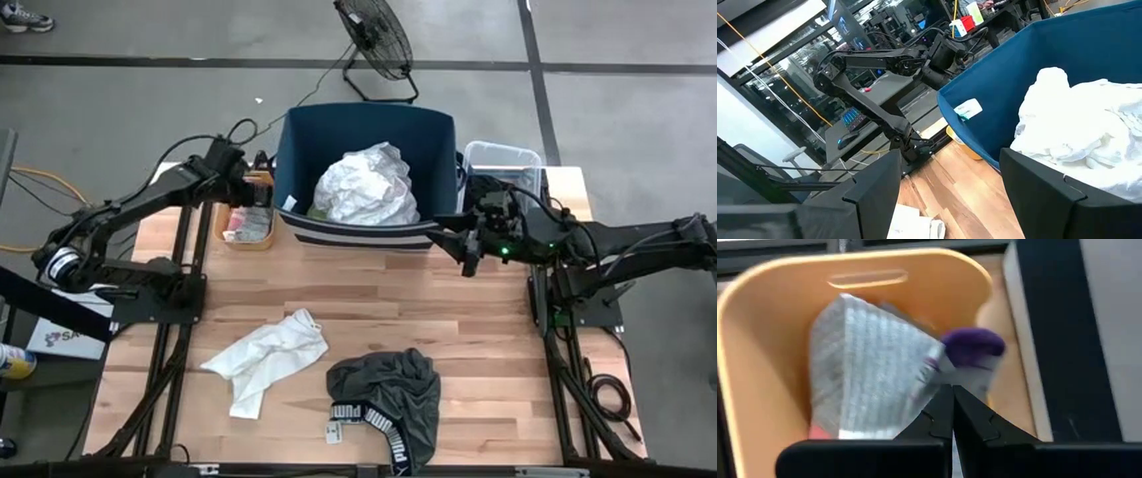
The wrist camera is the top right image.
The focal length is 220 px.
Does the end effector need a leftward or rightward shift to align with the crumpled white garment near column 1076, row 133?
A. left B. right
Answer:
B. right
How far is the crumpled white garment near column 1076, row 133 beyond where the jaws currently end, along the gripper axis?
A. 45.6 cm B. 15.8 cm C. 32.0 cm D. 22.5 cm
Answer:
B. 15.8 cm
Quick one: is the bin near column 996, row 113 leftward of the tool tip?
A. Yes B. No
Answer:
B. No
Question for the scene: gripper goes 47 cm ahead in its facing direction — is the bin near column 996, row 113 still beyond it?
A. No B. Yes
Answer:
A. No
